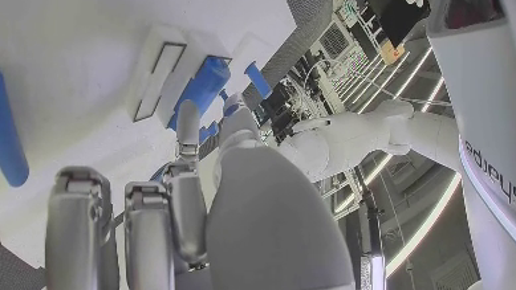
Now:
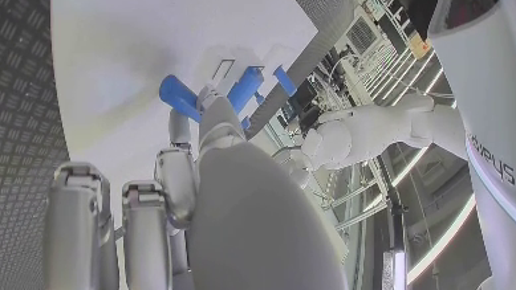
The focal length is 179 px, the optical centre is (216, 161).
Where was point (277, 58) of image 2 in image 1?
[249, 52]
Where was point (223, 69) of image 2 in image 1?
[170, 56]
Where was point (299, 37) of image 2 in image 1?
[276, 31]
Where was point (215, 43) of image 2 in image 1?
[158, 18]
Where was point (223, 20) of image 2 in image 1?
out of view
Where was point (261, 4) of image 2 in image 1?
out of view
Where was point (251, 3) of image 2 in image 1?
out of view
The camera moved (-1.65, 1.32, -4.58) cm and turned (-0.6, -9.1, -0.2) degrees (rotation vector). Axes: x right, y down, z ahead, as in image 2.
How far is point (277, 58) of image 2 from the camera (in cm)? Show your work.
Same point in image 1: (249, 52)
Lens distortion: too large to triangulate
Estimated depth: about 24.0 cm
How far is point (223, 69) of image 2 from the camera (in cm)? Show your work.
Same point in image 1: (170, 56)
Lens distortion: too large to triangulate
Estimated depth: about 14.3 cm
